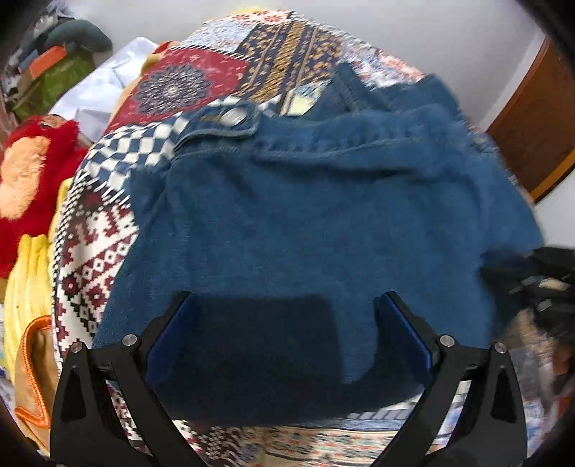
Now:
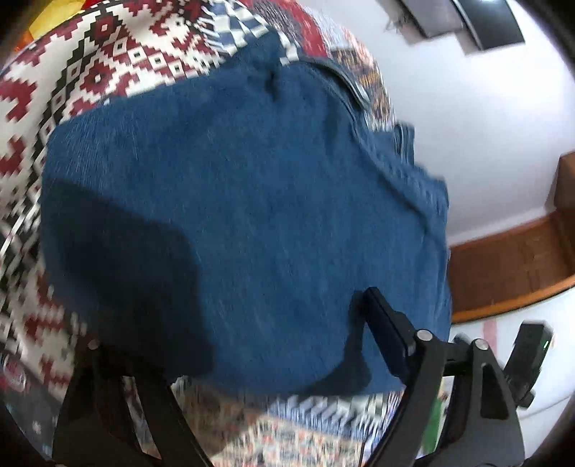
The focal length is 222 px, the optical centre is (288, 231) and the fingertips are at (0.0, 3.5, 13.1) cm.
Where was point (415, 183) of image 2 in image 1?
[381, 136]
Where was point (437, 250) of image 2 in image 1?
[459, 184]
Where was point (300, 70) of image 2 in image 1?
[176, 166]
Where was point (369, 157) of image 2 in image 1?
[299, 162]
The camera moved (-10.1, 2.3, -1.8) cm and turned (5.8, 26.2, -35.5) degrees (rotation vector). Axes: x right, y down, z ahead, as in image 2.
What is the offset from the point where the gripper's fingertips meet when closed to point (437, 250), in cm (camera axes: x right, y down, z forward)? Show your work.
In image 1: (459, 184)
Lens distortion: large, but it mostly cancels out here
With the camera's turn undone = (459, 184) rotated by (-5.8, -26.2, 35.5) degrees = (328, 273)
Shift in x = 328 − 437 = -109 px
Pixels from centre = 328 − 288 = 40 px
Depth = (focal length × move right − pixels from centre × move ahead) / shift = (222 × (-10.1) − 40 × (-1.8)) / (-109) = (-2242.2 − (-72)) / (-109) = -2170.2 / (-109) = 19.9 cm
Right of the camera ≈ 16.2 cm
Down from the camera ≈ 2.0 cm
From the fingertips = (right, down, depth) − fingertips = (16.2, 2.0, 19.9) − (0.0, 3.5, 13.1) = (16.2, -1.5, 6.8) cm
Between the fingers? no
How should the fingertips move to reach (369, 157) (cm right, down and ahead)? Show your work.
In image 1: (299, 162)
Lens distortion: small
With the camera's turn undone = (299, 162) rotated by (-5.8, -26.2, 35.5) degrees = (234, 171)
Shift in x = 234 − 369 = -135 px
Pixels from centre = 234 − 288 = -54 px
Depth = (focal length × move right − pixels from centre × move ahead) / shift = (222 × (-10.1) − (-54) × (-1.8)) / (-135) = (-2242.2 − 97.2) / (-135) = -2339.4 / (-135) = 17.3 cm
Right of the camera ≈ 7.0 cm
Down from the camera ≈ -6.4 cm
From the fingertips = (right, down, depth) − fingertips = (7.0, -6.4, 17.3) − (0.0, 3.5, 13.1) = (7.0, -9.9, 4.2) cm
Between the fingers? no
